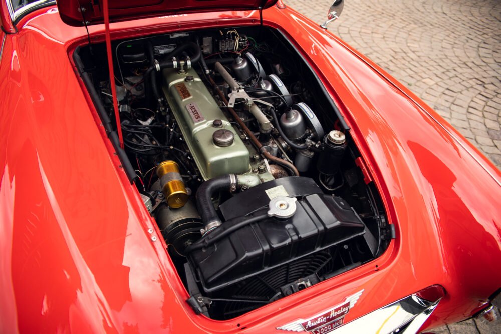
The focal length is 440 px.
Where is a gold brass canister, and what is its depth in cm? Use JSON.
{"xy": [172, 184], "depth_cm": 124.7}
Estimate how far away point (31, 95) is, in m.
1.25
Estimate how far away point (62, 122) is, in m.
1.20
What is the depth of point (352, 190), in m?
1.37
